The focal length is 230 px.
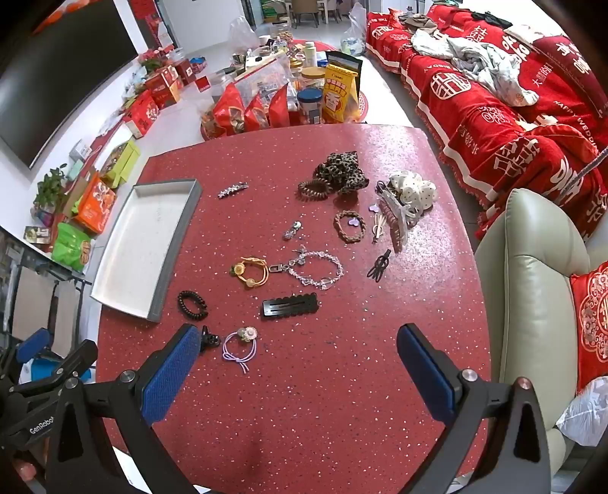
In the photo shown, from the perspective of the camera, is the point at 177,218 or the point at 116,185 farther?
the point at 116,185

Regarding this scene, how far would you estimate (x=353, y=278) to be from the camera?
348mm

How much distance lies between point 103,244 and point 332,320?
63.59 inches

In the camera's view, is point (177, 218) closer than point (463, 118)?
Yes

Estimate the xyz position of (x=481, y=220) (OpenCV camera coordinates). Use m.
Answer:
(0.783, -0.164, 0.757)

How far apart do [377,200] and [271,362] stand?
0.327 meters

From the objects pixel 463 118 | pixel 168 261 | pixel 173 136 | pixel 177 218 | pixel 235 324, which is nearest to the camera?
pixel 235 324

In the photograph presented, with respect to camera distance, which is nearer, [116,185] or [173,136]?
[116,185]

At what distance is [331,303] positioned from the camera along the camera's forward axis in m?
0.337

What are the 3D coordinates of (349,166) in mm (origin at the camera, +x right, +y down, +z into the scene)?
(94, -170, 395)

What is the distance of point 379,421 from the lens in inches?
10.20

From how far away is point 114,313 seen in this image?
0.368m

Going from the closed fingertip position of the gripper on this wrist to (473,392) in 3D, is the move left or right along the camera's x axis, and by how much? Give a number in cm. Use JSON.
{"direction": "right", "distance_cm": 5.8}

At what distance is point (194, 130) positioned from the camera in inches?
59.01

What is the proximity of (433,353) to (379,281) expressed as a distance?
27.4 cm

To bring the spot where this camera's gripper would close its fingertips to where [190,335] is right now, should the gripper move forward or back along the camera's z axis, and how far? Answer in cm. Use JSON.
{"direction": "back", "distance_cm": 3.1}

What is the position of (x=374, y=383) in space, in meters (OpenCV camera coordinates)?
(0.109, 0.175, 0.283)

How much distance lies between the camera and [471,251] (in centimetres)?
33.9

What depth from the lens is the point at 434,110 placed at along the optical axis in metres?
1.018

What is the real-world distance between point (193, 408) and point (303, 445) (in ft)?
0.588

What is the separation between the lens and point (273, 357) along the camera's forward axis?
12.39 inches

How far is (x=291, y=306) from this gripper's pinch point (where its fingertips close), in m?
0.210

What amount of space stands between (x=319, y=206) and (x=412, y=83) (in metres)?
1.581

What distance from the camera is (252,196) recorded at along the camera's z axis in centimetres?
43.2

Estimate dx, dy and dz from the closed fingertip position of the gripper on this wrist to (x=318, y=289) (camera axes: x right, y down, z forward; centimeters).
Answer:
(3.0, 0.8, 21.9)

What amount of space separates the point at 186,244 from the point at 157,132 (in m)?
1.950

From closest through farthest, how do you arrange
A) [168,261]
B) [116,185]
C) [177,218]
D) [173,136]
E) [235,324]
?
1. [235,324]
2. [168,261]
3. [177,218]
4. [116,185]
5. [173,136]
